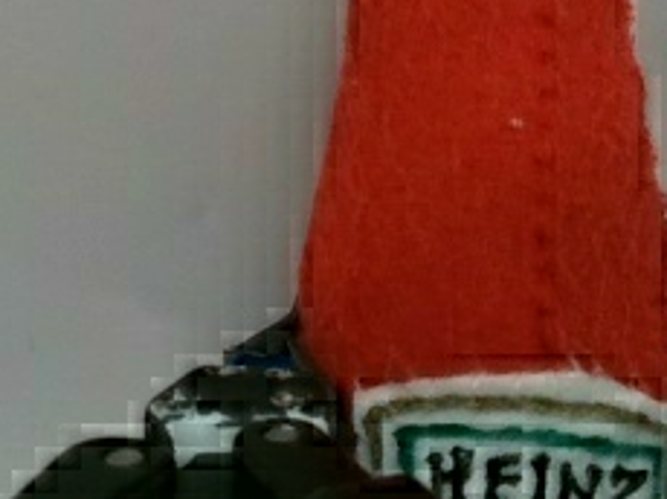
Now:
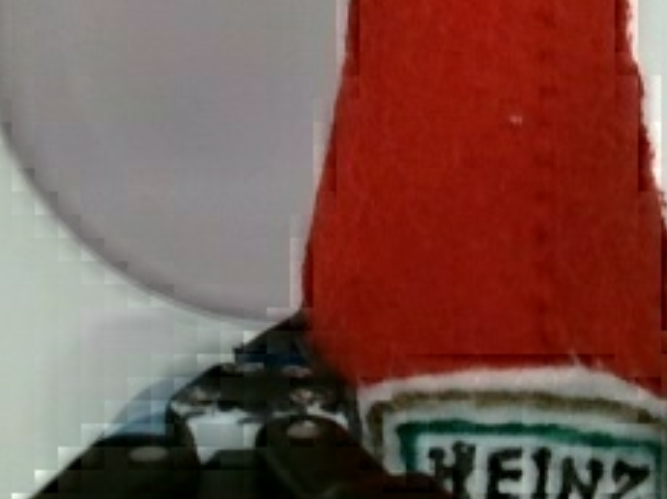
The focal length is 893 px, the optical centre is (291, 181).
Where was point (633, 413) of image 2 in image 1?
moved
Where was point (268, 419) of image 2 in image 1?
on the gripper
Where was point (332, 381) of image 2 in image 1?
on the gripper
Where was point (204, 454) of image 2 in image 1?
on the gripper
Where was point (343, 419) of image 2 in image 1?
on the gripper
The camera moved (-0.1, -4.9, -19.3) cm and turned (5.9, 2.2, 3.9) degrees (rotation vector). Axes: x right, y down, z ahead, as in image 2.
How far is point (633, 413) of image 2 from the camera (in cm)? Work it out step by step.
Same point in image 1: it moved, so can't triangulate
Estimated depth: about 12.9 cm
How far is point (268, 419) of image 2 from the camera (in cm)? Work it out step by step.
Same point in image 1: it moves with the camera, so can't triangulate
Estimated depth: about 11.2 cm
